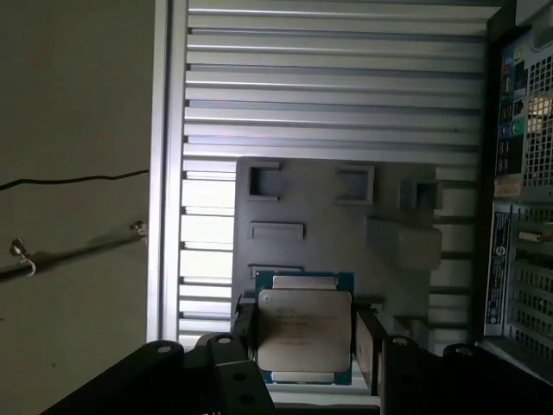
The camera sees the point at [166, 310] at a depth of 0.387 m.
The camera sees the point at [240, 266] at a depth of 0.374 m.
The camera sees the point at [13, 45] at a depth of 1.201 m.
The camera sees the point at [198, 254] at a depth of 0.384 m.
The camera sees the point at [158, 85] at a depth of 0.375 m.
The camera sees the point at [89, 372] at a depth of 1.252 m.
